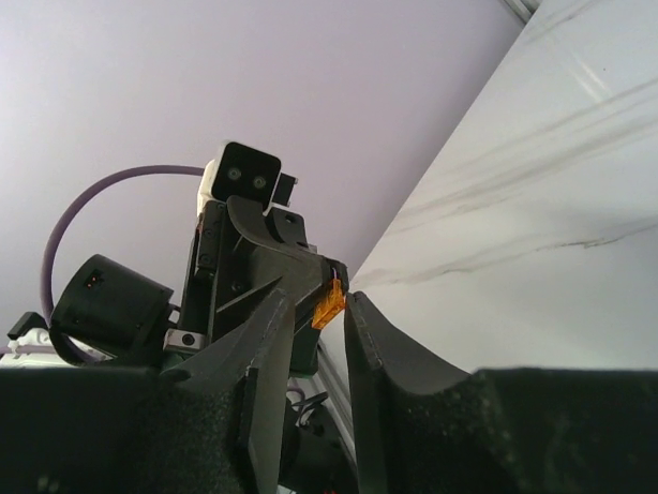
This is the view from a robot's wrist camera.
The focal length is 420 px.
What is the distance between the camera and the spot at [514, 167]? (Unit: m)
0.525 m.
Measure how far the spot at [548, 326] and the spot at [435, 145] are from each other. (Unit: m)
Around 0.455 m, point to point.
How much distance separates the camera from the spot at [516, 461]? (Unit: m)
0.030 m.
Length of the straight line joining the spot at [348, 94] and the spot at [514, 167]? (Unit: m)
Around 0.291 m.
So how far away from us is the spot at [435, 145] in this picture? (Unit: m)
The spot at [435, 145] sits about 0.741 m away.
